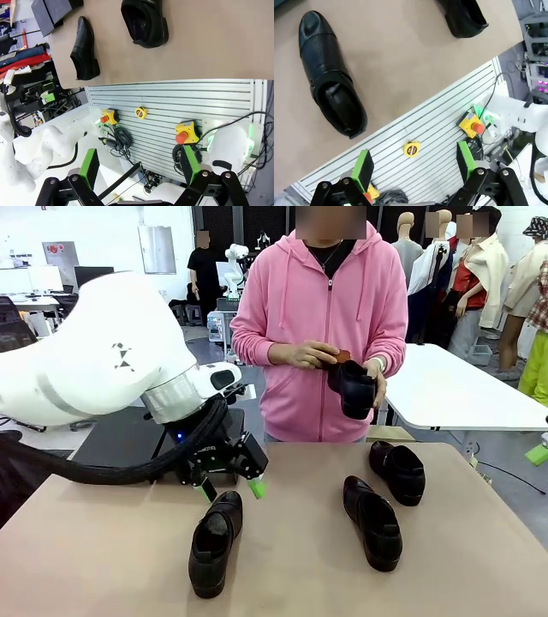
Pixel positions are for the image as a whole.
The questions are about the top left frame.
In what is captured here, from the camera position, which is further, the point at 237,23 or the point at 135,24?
the point at 135,24

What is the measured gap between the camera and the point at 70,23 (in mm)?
652

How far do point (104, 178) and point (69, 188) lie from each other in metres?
1.37

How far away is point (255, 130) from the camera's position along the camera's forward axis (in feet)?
1.39

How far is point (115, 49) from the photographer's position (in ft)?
1.75

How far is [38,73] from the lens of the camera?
154.6cm

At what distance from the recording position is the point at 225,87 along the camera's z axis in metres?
0.46

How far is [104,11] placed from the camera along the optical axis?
0.49 m

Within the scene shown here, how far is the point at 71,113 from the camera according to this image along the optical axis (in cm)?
207.4

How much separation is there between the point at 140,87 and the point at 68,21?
0.51m

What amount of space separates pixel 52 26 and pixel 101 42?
358 mm

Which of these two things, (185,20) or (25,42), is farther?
(25,42)

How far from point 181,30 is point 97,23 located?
346 millimetres

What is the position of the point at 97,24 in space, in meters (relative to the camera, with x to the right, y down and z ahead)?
(-0.152, -0.319, 0.537)

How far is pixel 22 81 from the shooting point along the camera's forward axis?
1.38 m

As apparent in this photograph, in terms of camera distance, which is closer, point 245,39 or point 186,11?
point 245,39

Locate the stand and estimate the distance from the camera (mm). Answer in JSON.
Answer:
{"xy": [53, 10], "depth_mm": 582}

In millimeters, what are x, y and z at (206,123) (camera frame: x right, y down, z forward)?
(268, 67, 555)
